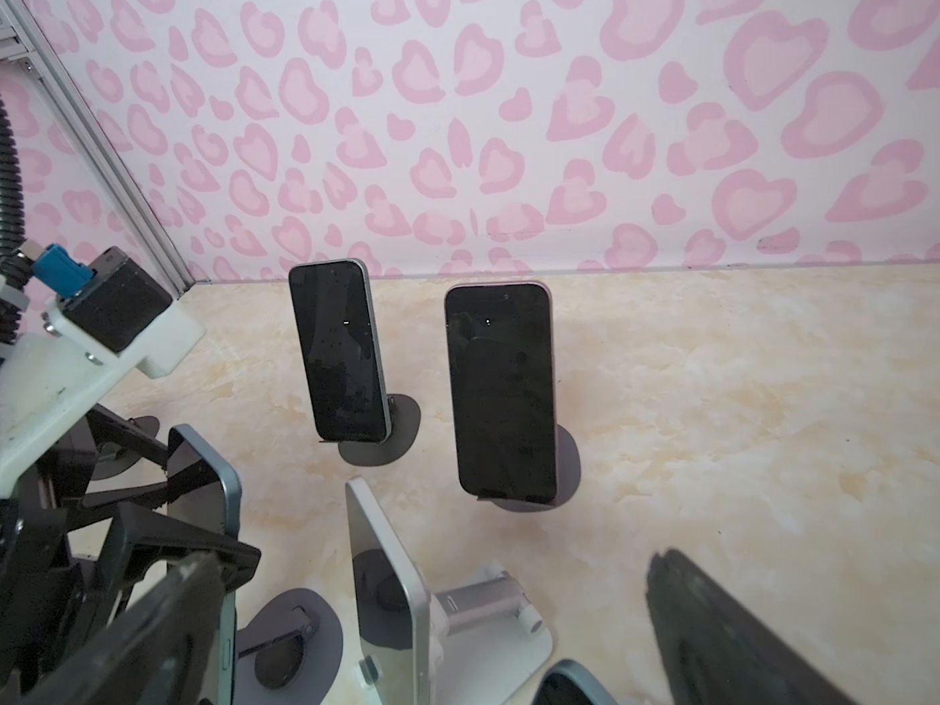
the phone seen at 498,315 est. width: 6.9 cm
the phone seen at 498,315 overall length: 14.5 cm
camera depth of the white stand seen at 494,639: 28.6 cm
